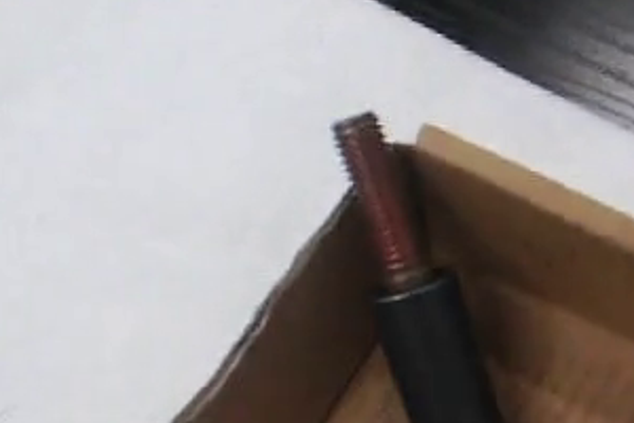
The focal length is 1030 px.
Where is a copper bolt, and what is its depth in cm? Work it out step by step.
Pixel: (370, 161)
Edge pixels: (356, 118), (412, 286)
Apparent span = √((412 - 356)² + (286 - 118)²) = 177 px
Physical span ≈ 3.5 cm
Depth = focal length × physical span / apparent span = 1030 × 3.5 / 177 = 20.4 cm
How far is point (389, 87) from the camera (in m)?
0.252
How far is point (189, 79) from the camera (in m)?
0.260
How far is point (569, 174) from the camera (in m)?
0.240
